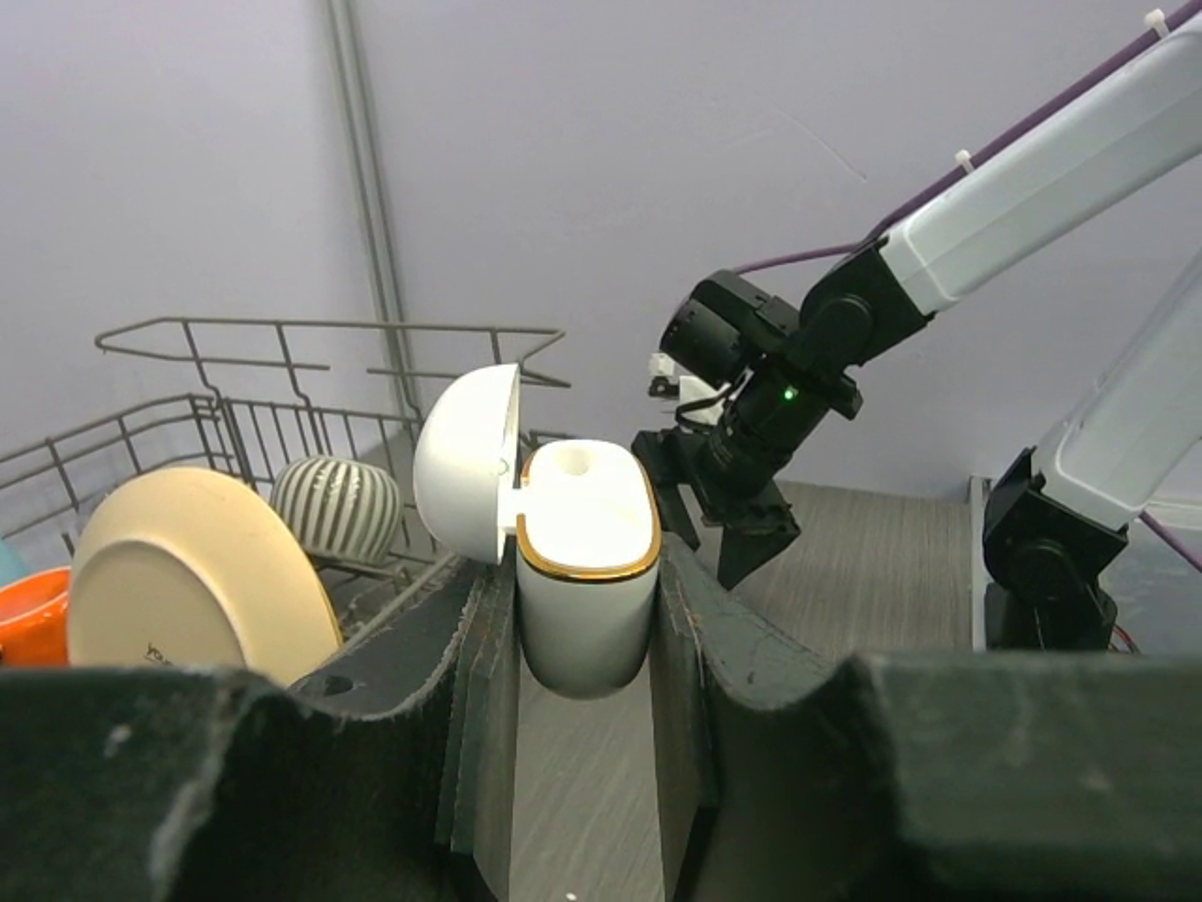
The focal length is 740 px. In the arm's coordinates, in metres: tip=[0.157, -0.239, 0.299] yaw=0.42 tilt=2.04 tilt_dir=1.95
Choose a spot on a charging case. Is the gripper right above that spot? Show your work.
Charging case: pixel (583, 517)
Spot straight below the gripper: (586, 545)
Gap right in the image ≈ 0.002 m
Gap up in the image ≈ -0.026 m, ignoring height (the point only appears above the landing spot because of the viewpoint)
Image right, in the arm's axes = (cos(yaw), sin(yaw)) = (cos(0.42), sin(0.42)) = (0.913, 0.408)
Image up, in the arm's axes = (-sin(yaw), cos(yaw)) = (-0.408, 0.913)
Move = gap right × image right + gap up × image up = 0.002 × (0.913, 0.408) + (-0.026) × (-0.408, 0.913) = (0.012, -0.023) m
New position = tip + move = (0.157, -0.239) + (0.012, -0.023) = (0.169, -0.262) m
Distance to move = √(0.012² + (-0.023)²) = 0.026 m
Lined up (within 0.02 m)? 0.026 ≥ 0.02, so no
